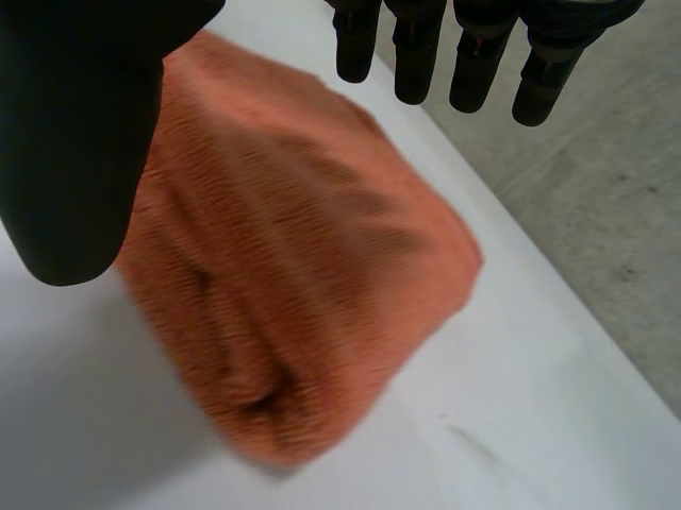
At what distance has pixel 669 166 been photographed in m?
0.565

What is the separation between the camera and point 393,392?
0.672 feet

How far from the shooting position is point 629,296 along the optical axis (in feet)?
1.958

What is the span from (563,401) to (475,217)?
9.48 inches

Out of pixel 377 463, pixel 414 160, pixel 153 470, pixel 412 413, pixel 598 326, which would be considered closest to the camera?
pixel 153 470

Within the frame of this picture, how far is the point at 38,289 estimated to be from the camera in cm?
13.7

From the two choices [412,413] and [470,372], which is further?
[470,372]

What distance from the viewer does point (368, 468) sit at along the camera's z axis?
0.166 meters

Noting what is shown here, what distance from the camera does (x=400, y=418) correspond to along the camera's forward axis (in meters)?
0.197

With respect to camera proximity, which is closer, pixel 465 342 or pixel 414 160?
pixel 465 342

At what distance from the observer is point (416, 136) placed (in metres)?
0.585

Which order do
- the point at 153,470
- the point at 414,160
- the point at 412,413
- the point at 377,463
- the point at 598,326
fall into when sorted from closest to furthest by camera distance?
the point at 153,470 < the point at 377,463 < the point at 412,413 < the point at 414,160 < the point at 598,326

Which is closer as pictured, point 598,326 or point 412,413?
point 412,413

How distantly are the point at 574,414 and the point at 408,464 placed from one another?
0.218 m

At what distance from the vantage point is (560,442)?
0.283 meters

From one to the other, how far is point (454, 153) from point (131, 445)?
68.2 centimetres

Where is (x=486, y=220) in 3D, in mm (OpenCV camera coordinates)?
(196, -41, 548)

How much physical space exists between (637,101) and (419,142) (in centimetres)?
31.7

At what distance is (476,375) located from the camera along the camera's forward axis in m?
0.267

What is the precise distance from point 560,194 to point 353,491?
0.626m

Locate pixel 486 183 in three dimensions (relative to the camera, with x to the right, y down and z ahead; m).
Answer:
(0.257, -0.117, 0.716)

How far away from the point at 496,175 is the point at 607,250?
8.02 inches

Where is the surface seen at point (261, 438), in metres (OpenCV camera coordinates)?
(-0.024, 0.060, 0.135)
